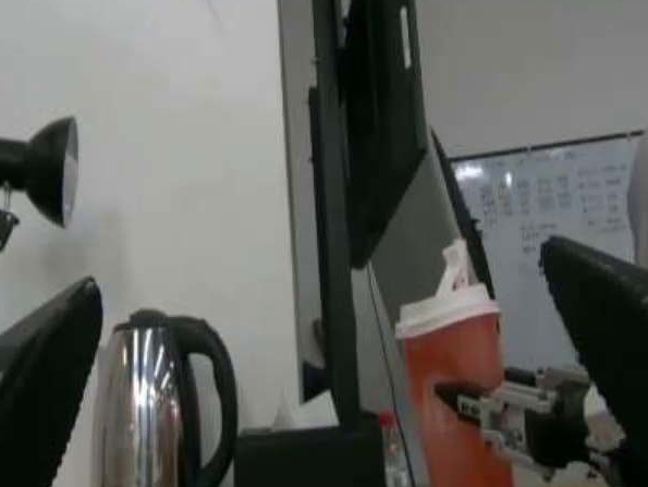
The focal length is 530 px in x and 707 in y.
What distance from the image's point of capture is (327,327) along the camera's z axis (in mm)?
1043

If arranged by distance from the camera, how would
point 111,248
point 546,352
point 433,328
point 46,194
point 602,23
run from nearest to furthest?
1. point 433,328
2. point 46,194
3. point 111,248
4. point 546,352
5. point 602,23

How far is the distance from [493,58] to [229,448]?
2673 millimetres

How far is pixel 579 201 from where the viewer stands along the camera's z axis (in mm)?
2652

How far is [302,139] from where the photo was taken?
2907 millimetres

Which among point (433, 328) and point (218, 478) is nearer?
point (433, 328)

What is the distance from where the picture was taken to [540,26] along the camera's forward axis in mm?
3041

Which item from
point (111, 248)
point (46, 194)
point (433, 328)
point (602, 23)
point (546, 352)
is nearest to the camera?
point (433, 328)

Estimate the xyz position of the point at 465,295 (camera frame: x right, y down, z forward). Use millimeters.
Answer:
(118, 33, 461)

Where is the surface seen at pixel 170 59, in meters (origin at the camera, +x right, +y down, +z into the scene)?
(-0.273, -0.246, 0.927)

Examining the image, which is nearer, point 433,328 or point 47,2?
point 433,328

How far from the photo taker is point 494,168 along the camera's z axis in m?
2.659

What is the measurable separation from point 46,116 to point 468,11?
2628mm

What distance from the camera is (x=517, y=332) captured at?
2644 mm

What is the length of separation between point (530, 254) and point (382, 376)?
2.775 feet

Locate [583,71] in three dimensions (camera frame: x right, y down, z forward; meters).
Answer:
(1.395, -0.699, 3.004)

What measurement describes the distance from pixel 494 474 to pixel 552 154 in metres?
2.493

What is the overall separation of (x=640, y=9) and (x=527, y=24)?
0.624 meters

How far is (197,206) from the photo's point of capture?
0.896 metres

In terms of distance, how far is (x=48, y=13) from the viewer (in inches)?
36.54

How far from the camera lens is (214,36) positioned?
0.935 metres

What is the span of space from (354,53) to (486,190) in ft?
5.387

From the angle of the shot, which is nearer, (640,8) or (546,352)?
(546,352)
